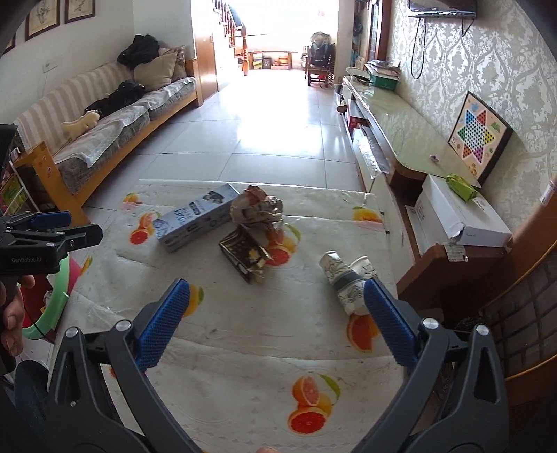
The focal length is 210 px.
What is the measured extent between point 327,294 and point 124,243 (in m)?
0.352

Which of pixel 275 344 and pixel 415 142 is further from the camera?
pixel 415 142

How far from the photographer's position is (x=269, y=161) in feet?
4.171

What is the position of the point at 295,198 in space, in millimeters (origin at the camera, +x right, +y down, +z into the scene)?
(33, -36, 390)

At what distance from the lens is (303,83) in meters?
2.792

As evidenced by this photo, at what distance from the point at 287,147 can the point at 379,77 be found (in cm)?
97.9

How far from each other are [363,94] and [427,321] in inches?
55.88

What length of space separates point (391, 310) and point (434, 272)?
1.635 ft

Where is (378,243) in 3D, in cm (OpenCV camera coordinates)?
(16.5, 4.0, 31.9)

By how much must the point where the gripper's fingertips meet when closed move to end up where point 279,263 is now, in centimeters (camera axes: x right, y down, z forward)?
(0.3, 2.7, 17.1)

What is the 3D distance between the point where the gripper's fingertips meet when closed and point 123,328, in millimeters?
93

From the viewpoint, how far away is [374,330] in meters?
0.226

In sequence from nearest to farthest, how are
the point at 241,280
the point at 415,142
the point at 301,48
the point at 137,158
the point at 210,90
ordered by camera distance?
the point at 241,280 → the point at 415,142 → the point at 137,158 → the point at 210,90 → the point at 301,48

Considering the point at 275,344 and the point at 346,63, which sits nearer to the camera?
the point at 275,344

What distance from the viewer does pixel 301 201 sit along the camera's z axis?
38.5 cm

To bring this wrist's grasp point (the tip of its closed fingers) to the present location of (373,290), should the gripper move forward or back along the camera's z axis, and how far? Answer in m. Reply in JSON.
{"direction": "back", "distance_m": 0.031}

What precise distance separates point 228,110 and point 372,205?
2.005 m

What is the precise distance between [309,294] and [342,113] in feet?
6.244

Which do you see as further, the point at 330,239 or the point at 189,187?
the point at 189,187

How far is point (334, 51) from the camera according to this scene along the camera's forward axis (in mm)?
2261

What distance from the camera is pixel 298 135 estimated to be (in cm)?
152.9

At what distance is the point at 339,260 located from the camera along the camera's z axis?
0.819ft

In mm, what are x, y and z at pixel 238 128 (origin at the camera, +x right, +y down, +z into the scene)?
(-313, -731, 1618)

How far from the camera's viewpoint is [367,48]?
64.35 inches

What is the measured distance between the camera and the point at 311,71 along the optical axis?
258.6 centimetres

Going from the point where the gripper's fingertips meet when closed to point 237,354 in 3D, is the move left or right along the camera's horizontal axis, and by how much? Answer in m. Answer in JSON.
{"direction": "left", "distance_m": 0.048}

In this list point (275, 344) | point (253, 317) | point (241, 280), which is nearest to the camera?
point (275, 344)
